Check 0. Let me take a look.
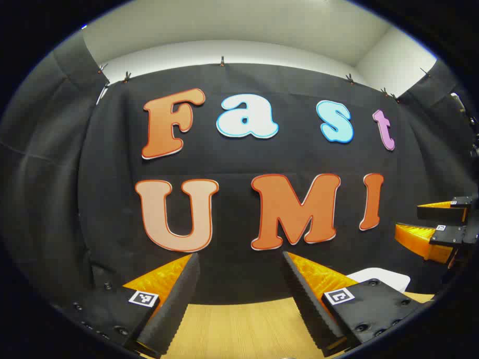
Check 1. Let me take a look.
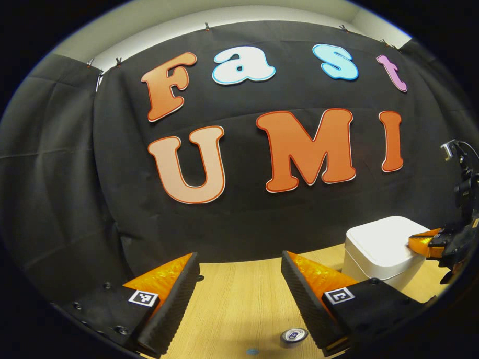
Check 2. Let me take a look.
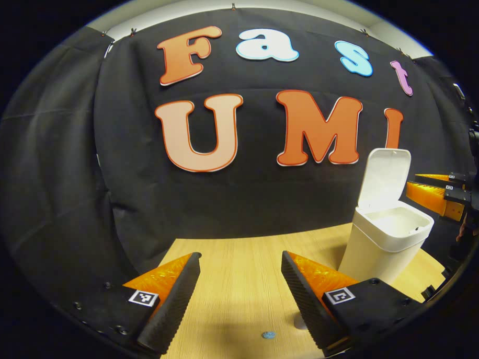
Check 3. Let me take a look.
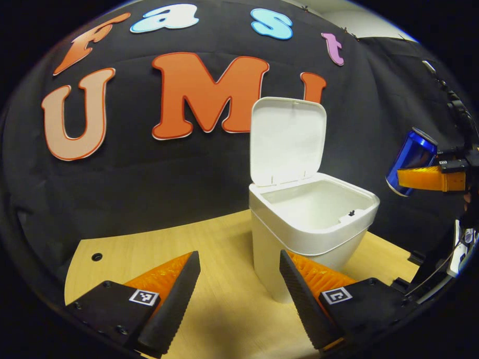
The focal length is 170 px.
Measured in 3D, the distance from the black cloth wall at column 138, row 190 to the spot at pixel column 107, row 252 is 31.3 centimeters.
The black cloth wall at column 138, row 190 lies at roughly 47.9 centimeters from the camera.
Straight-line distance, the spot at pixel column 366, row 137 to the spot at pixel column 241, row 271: 85.7 centimeters.
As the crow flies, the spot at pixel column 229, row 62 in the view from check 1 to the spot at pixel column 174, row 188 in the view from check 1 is 59.7 centimeters.
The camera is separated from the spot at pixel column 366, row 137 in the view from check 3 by 63.6 centimeters.
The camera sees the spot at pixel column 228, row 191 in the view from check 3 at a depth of 63.0 centimeters.
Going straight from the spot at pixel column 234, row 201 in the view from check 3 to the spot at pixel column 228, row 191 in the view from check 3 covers 6.5 centimeters.
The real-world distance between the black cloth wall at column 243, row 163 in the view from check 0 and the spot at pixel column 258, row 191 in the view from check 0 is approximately 11.7 centimeters.
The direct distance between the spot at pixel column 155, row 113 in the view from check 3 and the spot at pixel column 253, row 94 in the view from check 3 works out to 31.2 centimeters.
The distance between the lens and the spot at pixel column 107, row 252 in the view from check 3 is 41.2 centimeters.
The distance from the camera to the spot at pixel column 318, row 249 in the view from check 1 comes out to 63.1 centimeters.
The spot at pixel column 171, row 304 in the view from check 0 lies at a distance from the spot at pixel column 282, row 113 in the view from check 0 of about 68.1 centimeters.
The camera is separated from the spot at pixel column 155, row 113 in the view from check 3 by 39.4 centimeters.
